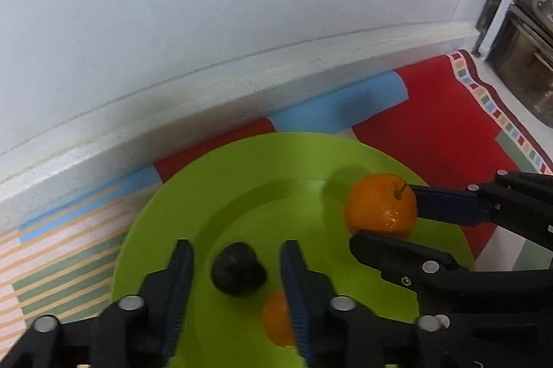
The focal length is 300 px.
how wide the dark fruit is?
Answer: 25 millimeters
